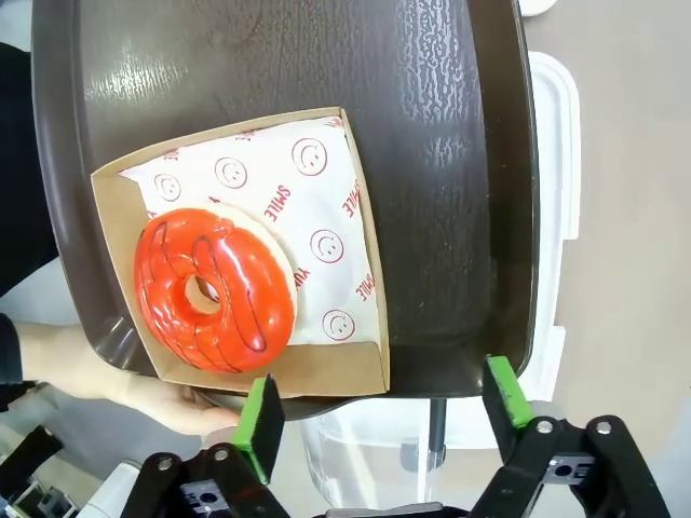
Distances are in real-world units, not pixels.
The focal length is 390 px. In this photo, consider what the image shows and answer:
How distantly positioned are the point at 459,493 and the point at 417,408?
0.210 meters

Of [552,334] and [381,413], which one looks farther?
[381,413]

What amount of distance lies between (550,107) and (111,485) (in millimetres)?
3123

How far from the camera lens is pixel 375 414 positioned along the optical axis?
487mm

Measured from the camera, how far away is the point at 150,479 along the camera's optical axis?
0.082 metres

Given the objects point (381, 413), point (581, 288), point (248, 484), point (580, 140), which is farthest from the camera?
point (381, 413)

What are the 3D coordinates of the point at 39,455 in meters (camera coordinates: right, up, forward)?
(-2.834, -1.781, 2.506)

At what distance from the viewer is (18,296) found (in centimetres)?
205.5

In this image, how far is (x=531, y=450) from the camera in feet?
0.267

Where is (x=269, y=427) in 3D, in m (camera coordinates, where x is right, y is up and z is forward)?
(-0.025, -0.054, 0.120)

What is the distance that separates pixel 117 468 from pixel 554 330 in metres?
3.104

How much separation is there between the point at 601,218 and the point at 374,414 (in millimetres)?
365

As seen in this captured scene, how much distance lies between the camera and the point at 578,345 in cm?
40.0

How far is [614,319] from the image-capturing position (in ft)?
1.244

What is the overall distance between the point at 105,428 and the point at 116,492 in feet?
1.569

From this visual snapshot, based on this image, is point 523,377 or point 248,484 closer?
point 248,484

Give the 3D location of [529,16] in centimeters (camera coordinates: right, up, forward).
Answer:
(18.0, 24.1, 29.7)

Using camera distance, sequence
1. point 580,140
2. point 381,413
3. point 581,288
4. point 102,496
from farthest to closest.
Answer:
point 102,496 > point 381,413 > point 581,288 > point 580,140

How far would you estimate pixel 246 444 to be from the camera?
0.101 m

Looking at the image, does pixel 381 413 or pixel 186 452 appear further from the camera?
pixel 186 452

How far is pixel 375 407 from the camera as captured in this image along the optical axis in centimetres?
48.2

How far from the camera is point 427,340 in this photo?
0.221 m

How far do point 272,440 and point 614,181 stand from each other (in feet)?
1.303
